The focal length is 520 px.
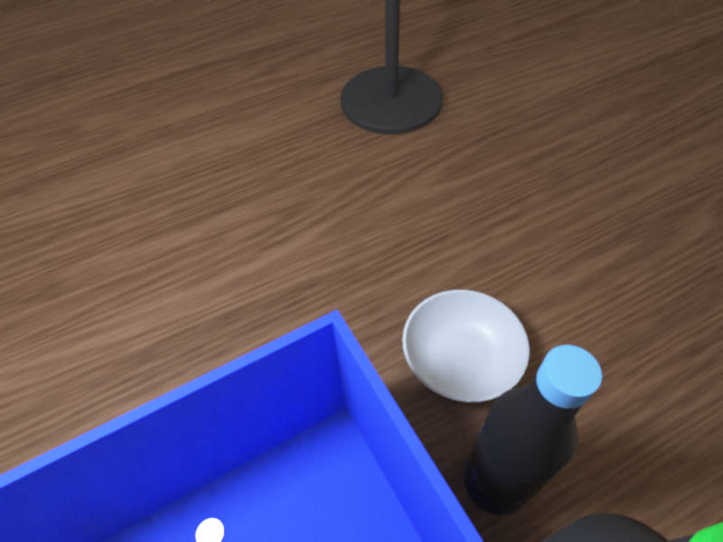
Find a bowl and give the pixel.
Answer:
(465, 345)

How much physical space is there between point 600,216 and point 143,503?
581 mm

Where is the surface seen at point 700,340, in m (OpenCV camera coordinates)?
(0.352, 0.072, 0.543)

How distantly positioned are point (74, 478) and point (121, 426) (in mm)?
57

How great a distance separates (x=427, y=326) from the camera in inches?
21.60

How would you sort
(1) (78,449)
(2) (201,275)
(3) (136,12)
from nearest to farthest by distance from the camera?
1. (1) (78,449)
2. (2) (201,275)
3. (3) (136,12)

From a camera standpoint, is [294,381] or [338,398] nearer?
[294,381]

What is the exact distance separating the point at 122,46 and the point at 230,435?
30.21 inches

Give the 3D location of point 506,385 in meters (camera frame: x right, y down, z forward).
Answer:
(0.137, 0.108, 0.493)

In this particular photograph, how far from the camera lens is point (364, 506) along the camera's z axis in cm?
45.8

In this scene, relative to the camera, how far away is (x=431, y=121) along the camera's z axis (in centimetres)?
75.3

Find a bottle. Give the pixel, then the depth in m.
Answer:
(530, 432), 0.323 m

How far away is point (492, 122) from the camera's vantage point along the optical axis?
0.75 metres

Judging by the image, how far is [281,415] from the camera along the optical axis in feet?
1.46

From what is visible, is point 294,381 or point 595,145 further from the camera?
point 595,145

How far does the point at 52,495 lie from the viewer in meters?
0.35

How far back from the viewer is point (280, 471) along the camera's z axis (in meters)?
0.48

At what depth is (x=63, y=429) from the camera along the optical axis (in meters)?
0.51

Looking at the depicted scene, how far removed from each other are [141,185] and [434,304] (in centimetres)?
42.9
